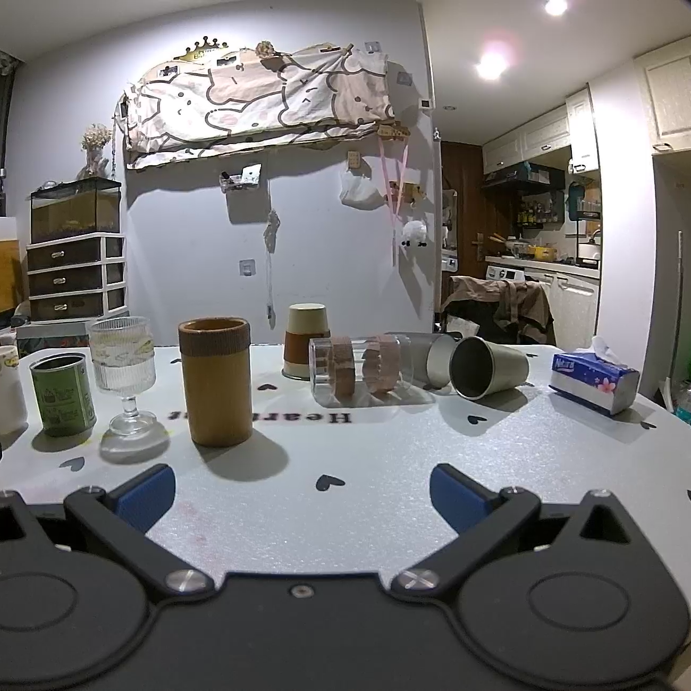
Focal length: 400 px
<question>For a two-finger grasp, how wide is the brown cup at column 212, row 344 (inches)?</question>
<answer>My estimate is 2.6 in.</answer>
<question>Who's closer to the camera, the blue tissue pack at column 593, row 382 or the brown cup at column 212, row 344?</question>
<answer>the brown cup</answer>
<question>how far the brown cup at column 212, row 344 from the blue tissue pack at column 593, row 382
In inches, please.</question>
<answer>18.4 in or so.</answer>
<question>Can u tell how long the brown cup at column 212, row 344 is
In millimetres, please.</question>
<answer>I'd say 134 mm.</answer>
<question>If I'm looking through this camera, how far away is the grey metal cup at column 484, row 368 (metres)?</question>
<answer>0.484 m, roughly.</answer>
